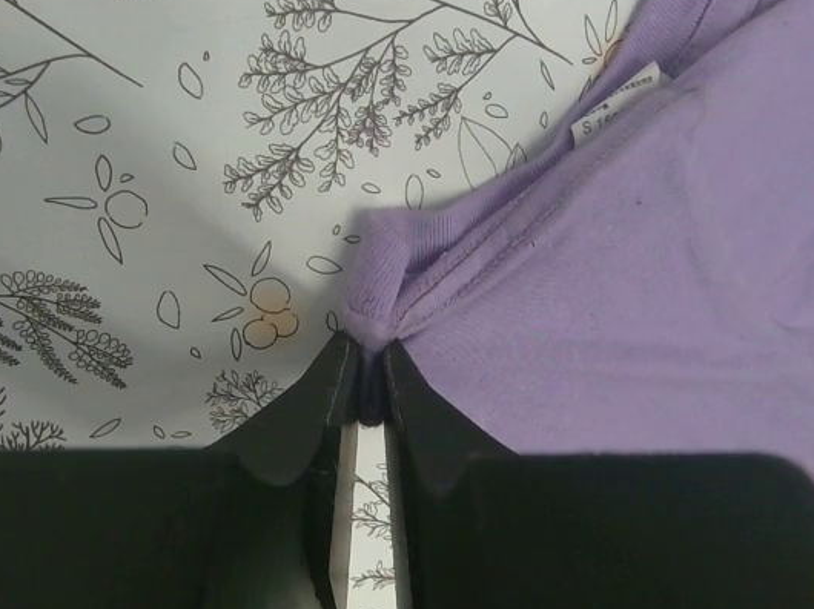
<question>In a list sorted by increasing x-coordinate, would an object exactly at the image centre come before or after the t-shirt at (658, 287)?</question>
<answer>before</answer>
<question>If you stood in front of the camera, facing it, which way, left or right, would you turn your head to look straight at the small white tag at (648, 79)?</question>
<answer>left</answer>
